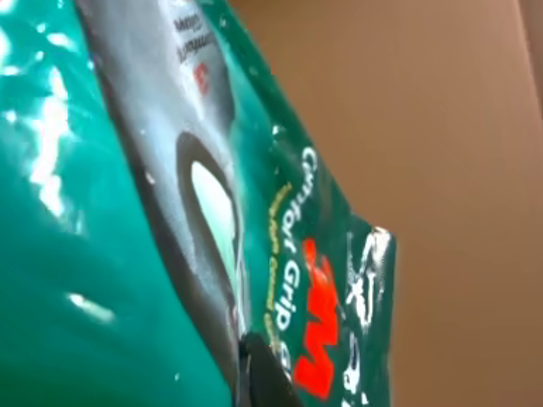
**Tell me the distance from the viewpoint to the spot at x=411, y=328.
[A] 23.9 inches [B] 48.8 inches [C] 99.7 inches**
A

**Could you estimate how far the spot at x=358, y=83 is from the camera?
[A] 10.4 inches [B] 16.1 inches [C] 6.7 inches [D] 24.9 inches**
D

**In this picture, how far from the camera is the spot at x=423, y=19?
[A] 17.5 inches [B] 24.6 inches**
B

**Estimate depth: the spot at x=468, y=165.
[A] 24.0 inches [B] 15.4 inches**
A

